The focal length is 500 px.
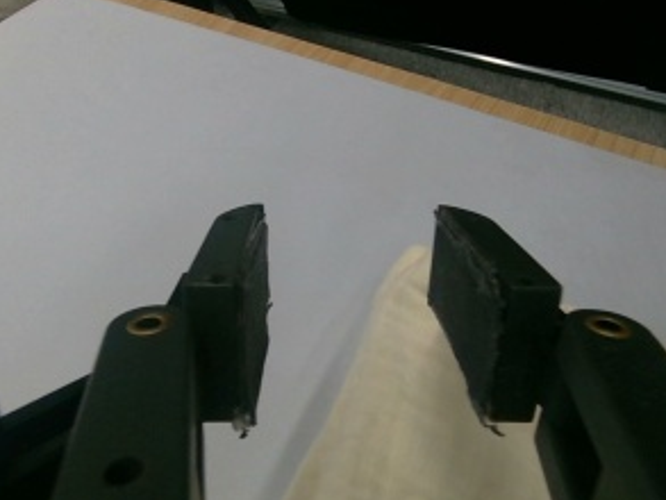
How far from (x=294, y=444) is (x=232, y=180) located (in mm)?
111

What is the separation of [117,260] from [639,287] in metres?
0.19

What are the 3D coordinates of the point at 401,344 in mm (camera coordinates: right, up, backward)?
(22, -31, -160)

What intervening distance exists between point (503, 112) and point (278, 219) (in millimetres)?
126

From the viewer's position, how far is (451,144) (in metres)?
0.21

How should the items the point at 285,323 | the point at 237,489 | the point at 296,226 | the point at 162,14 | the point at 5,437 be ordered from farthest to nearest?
the point at 162,14, the point at 296,226, the point at 285,323, the point at 237,489, the point at 5,437

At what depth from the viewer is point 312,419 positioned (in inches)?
5.75

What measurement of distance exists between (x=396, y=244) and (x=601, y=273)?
0.07 m

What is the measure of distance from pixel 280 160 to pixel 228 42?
10.1 centimetres

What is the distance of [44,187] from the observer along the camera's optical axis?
0.673 feet

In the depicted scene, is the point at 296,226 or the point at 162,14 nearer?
the point at 296,226

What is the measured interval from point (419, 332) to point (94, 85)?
204 millimetres

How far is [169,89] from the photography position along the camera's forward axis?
0.799 feet

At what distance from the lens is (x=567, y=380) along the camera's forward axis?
7.2cm

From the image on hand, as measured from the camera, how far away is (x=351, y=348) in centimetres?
16.0

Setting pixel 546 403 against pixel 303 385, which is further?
pixel 303 385

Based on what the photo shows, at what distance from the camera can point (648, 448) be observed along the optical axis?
0.05 metres

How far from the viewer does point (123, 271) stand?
17.9cm

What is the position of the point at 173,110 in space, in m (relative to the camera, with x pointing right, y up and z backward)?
(-0.076, 0.067, -0.234)

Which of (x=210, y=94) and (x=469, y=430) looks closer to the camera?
(x=469, y=430)

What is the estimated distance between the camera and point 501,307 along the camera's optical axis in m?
0.08

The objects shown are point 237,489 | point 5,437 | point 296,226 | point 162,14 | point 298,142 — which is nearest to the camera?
point 5,437

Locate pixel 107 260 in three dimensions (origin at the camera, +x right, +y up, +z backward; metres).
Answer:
(-0.084, -0.004, -0.182)
